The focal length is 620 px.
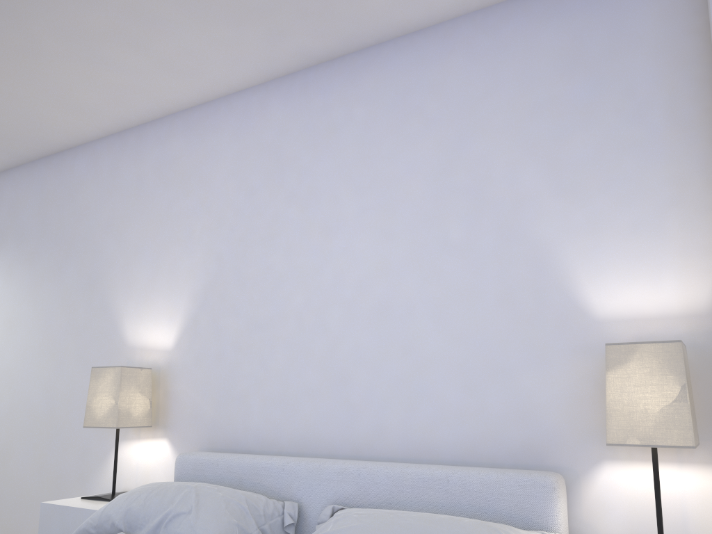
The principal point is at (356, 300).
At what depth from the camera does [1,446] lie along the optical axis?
11.7ft

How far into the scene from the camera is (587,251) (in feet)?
6.58

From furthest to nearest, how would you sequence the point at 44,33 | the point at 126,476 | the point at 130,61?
the point at 126,476 > the point at 130,61 > the point at 44,33

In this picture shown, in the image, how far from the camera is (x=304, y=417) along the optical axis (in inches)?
98.0

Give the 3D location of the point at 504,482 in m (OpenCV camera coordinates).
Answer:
(0.45, 0.55, 1.87)

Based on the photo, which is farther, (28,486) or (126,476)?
(28,486)

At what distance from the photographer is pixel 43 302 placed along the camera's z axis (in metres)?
3.54

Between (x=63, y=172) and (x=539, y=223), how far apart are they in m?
2.85

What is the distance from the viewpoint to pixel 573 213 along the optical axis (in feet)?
6.72

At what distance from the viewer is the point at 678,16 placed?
197 centimetres

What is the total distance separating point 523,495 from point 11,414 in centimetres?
302

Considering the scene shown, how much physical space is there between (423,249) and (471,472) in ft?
2.73

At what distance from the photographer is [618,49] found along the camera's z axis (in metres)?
2.05

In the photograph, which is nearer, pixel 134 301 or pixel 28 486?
pixel 134 301

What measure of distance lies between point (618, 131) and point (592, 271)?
18.4 inches

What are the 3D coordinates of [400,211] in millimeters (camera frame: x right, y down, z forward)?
(174, -344, 2395)

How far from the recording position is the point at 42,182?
3736 mm

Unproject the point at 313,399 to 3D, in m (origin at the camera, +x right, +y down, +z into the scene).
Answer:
(-0.17, 0.40, 2.48)

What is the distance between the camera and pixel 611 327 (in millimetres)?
1936

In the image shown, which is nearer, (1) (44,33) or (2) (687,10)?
(2) (687,10)

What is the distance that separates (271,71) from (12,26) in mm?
1043

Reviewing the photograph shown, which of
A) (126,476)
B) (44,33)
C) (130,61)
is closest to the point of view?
(44,33)

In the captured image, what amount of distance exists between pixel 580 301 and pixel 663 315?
9.7 inches
